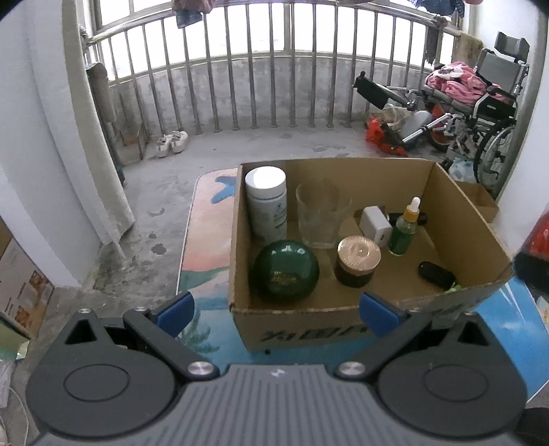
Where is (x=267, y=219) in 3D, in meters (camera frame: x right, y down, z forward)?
(-0.015, -0.018, 0.349)

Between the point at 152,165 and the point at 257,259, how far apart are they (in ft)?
5.135

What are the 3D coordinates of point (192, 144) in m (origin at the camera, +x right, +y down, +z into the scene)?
(-0.633, -0.654, 1.727)

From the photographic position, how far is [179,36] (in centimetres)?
132.0

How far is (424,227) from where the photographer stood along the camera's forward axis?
1.350 ft

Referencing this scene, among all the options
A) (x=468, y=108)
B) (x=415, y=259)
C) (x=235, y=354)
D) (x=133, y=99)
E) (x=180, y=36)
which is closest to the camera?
(x=235, y=354)

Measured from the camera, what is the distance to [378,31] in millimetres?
1316

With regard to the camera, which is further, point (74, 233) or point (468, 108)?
point (468, 108)

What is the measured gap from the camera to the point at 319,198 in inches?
15.29

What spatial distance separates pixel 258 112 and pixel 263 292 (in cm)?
184.1

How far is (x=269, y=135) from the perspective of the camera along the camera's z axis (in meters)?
1.772

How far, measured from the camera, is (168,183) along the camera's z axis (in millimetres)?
1377

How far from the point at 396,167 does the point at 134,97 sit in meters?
2.074

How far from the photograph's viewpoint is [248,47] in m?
1.447

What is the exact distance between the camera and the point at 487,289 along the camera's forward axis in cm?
21.2

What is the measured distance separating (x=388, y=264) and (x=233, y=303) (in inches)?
10.44

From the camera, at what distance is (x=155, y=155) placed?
1.649 m

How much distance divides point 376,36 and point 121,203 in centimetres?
197.2

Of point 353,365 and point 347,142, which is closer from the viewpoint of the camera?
point 353,365

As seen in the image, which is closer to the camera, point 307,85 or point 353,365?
point 353,365

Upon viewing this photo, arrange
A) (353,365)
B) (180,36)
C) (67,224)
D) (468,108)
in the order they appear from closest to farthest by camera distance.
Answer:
(353,365)
(67,224)
(468,108)
(180,36)

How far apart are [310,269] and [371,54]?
192.2 cm

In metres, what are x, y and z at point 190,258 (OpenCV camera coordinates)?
(-0.135, 0.040, 0.375)
